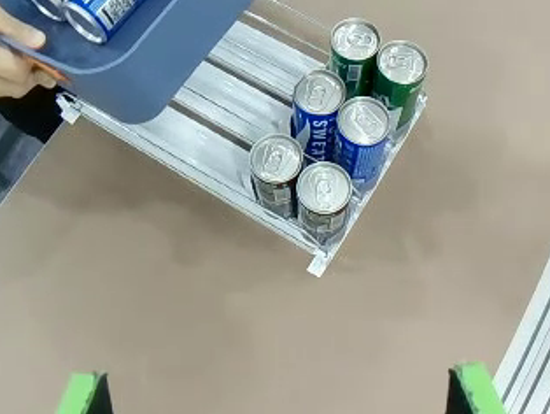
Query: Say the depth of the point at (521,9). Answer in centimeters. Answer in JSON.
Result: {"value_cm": 79.6}
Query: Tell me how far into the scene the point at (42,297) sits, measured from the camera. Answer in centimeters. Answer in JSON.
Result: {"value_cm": 69.1}
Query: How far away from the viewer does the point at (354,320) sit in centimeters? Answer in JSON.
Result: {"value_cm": 67.0}
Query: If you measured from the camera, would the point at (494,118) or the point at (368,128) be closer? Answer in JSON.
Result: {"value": "point at (368,128)"}
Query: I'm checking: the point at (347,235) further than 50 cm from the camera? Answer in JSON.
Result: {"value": true}
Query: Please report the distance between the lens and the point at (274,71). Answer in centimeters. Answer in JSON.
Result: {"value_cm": 76.7}
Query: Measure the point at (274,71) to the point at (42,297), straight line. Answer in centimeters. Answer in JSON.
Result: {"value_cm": 38.9}
